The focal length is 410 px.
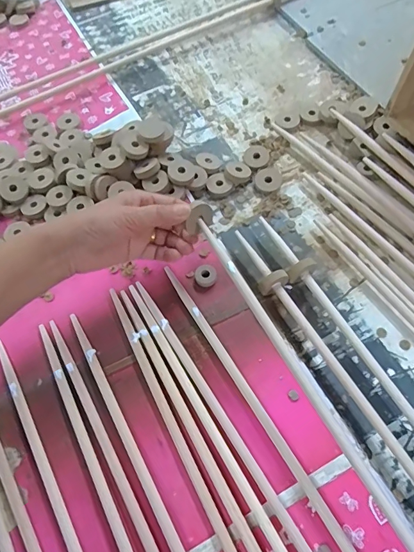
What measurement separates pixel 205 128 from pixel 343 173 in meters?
0.21

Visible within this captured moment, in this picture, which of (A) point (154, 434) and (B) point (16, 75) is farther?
(B) point (16, 75)

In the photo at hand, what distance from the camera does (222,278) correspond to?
1.587ft

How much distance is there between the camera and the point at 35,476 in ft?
1.30

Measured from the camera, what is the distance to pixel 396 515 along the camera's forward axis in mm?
358

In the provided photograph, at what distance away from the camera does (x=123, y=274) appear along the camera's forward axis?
492 mm

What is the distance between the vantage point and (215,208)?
53.3cm

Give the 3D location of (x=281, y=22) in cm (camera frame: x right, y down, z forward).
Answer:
(12.8, -43.4, 70.3)

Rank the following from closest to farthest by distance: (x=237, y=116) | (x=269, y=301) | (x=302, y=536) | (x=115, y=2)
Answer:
(x=302, y=536) < (x=269, y=301) < (x=237, y=116) < (x=115, y=2)

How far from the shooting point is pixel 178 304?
473 mm

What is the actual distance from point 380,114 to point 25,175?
1.617ft

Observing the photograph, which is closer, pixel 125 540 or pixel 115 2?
pixel 125 540

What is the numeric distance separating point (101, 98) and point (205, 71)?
0.17 meters

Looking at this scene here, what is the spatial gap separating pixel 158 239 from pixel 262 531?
0.994ft

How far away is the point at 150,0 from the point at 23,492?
794mm

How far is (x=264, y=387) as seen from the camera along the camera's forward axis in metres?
0.43

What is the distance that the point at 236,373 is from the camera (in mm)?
435

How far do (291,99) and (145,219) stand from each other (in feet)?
1.16

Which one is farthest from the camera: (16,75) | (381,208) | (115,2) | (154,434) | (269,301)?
(115,2)

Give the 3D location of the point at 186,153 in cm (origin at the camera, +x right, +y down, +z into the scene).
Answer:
(-2.8, -17.3, 57.7)

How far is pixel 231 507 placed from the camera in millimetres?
377

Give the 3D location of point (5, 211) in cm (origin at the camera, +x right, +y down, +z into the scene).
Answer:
(-26.2, -8.5, 53.4)

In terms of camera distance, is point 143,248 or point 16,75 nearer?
point 143,248
